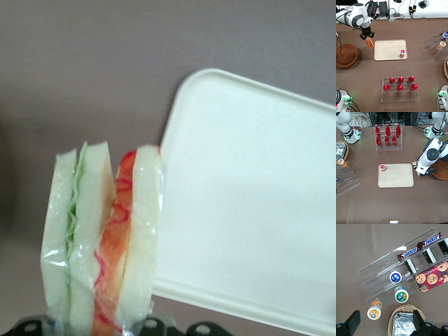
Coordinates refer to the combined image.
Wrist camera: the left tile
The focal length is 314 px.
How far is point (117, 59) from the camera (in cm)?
31.5
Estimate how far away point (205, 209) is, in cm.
35.9
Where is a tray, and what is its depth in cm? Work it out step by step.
Location: (266, 210)
Edge pixels: (256, 322), (315, 100)
Size in pixels = √((315 − 256)² + (322 − 100)²) = 230 px
Real size ≈ 27.7 cm
Depth = focal length × real size ÷ size in pixels = 314 × 27.7 ÷ 230 = 37.8 cm
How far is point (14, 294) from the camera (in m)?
0.417
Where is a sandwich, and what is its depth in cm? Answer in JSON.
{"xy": [102, 251], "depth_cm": 11.5}
